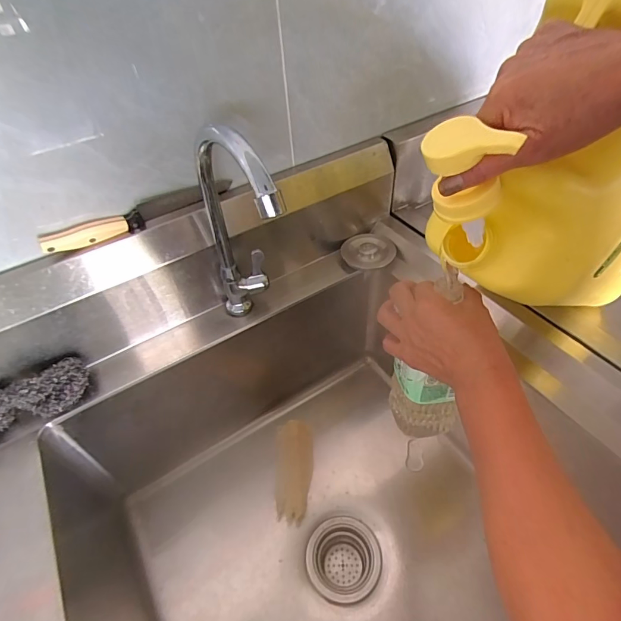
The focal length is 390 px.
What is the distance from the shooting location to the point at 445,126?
273 mm

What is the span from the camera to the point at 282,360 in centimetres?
71.9

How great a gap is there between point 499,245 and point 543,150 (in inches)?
3.67

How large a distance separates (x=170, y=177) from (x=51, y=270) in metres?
0.173

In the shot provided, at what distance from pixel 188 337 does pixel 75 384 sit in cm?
14.4

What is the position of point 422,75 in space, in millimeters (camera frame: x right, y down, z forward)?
(171, -361, 603)

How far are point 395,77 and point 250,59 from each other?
24.5 cm

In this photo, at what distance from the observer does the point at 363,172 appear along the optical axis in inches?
23.40

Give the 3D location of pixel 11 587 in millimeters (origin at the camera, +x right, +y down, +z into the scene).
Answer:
(-267, 248, 351)

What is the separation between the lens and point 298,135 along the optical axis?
0.539 m

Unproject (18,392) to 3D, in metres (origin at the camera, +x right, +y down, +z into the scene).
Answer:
(-0.327, 0.092, 0.440)

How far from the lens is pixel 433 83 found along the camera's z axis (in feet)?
2.040

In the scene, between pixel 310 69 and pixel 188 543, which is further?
pixel 188 543

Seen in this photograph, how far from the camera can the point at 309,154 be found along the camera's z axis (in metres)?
0.568

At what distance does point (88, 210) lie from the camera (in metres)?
0.451

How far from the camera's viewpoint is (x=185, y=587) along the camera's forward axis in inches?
21.71

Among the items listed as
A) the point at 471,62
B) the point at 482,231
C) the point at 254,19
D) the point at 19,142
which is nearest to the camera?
the point at 482,231

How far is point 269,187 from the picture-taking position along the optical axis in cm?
32.5

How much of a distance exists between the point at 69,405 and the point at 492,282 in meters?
0.482

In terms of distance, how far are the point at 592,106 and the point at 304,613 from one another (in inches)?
25.01

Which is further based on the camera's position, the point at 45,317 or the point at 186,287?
the point at 186,287

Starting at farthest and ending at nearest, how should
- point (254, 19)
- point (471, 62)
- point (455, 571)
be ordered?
point (471, 62) → point (455, 571) → point (254, 19)
